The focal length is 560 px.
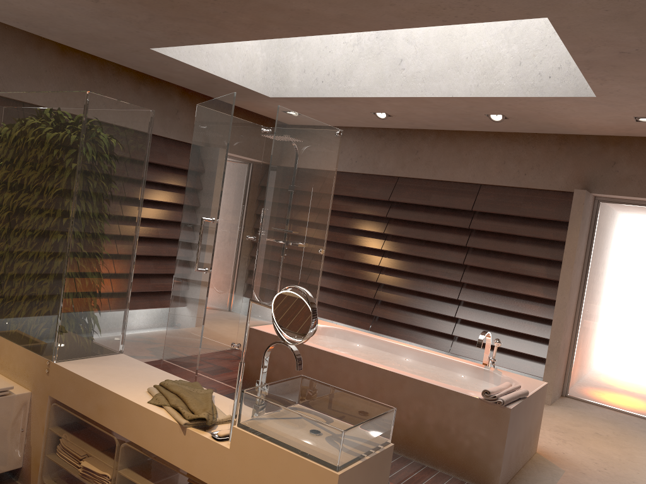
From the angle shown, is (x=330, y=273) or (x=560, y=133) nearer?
(x=560, y=133)

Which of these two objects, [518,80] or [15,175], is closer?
[15,175]

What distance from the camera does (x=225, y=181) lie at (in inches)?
201

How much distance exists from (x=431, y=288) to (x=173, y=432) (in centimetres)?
439

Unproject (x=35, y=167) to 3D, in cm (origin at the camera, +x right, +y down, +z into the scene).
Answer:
(-135, -35, 263)

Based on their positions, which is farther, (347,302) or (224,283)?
(347,302)

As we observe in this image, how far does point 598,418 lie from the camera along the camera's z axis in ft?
16.3

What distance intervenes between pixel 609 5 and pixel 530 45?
5.72ft

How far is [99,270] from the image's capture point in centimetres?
258

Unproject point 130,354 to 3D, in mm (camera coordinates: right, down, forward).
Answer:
(-1665, 973, 4833)

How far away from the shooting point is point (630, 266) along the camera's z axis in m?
5.30

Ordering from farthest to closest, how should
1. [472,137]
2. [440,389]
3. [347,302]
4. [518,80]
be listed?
[347,302] → [472,137] → [518,80] → [440,389]

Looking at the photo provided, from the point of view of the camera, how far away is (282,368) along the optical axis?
4.09 meters

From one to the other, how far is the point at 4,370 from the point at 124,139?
1.27m

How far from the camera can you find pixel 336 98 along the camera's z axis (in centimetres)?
509

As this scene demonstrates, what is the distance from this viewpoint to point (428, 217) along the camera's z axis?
6117mm

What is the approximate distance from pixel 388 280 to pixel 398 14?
386 cm

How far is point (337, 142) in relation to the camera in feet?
16.1

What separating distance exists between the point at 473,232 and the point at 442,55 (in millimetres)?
2075

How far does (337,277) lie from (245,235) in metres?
1.74

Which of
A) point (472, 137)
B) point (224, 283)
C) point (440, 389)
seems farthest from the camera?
point (472, 137)

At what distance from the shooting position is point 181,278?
4584mm

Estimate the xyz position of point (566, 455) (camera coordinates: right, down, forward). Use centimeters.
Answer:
(172, 151, 395)
